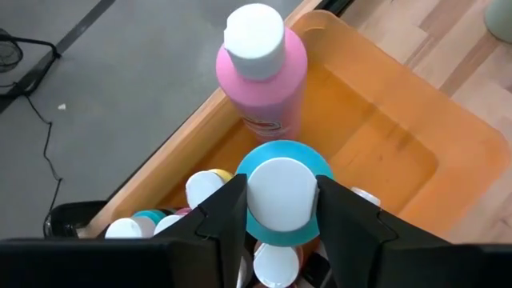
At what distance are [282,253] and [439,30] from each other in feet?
0.902

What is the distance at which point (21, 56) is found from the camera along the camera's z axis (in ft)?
4.155

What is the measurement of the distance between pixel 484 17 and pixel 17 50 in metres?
1.680

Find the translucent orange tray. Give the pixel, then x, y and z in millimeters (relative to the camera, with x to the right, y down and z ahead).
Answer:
(416,144), at (152, -2, 246)

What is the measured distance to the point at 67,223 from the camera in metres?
0.253

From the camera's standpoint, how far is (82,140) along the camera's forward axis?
4.127ft

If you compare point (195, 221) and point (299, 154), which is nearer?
point (195, 221)

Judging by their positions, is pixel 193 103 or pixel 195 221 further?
pixel 193 103

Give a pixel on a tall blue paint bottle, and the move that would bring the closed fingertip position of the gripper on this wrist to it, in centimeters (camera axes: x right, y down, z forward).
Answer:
(279, 196), offset (-0.2, -0.1, -1.5)

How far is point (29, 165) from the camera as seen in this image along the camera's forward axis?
50.19 inches

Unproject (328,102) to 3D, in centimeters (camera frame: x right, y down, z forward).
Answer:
(7.2, -4.5, 26.4)

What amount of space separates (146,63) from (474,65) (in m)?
1.334

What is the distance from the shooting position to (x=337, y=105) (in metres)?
0.263

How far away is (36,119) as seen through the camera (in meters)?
1.317

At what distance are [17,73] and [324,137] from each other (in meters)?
1.786

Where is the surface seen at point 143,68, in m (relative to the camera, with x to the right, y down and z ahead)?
(-0.569, -0.389, 1.286)

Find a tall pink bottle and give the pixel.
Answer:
(260, 72)

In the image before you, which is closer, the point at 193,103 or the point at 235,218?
the point at 235,218

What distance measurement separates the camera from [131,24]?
4.418 feet

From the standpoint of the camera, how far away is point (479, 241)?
0.734 ft
